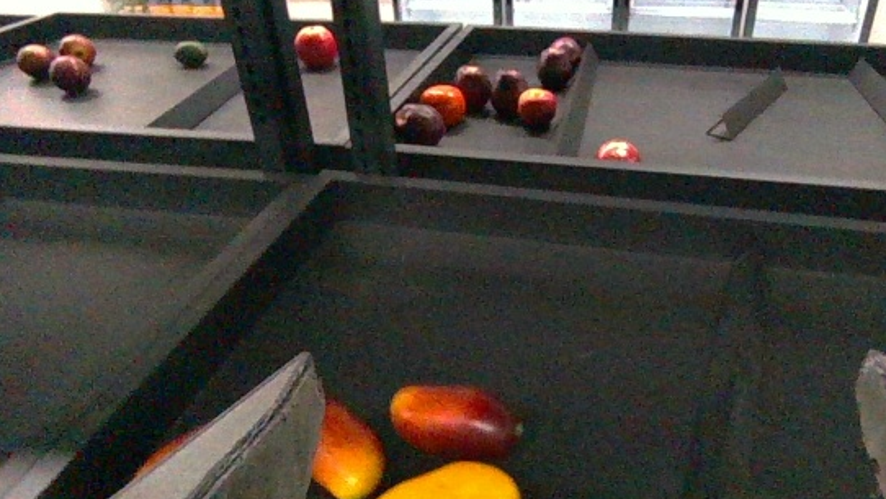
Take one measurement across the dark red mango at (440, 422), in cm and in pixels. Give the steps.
Real size ~ 11.2 cm
Endpoints: (391, 422), (517, 422)
Size in pixels = 517 - 391 = 126 px
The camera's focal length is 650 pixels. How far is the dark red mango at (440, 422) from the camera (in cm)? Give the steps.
Distance = focal length * real size / size in pixels = 650 * 11.2 / 126 = 57.8 cm
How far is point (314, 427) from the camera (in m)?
0.097
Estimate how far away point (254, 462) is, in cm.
7.8
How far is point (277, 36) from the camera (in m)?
0.845
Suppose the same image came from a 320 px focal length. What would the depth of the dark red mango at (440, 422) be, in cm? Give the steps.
Distance = focal length * real size / size in pixels = 320 * 11.2 / 126 = 28.4 cm
